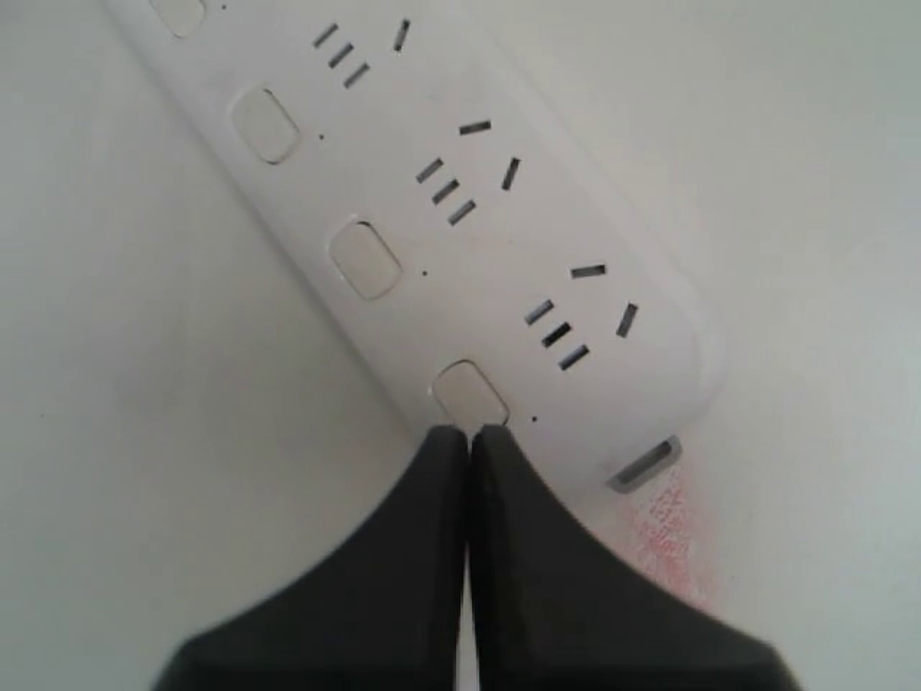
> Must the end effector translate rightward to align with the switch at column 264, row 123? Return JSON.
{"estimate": false}
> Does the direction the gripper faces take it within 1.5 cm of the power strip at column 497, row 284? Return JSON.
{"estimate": false}
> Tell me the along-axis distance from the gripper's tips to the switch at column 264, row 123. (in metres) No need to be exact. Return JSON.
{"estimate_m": 0.08}
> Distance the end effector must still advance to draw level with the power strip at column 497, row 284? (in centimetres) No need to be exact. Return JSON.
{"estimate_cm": 5}
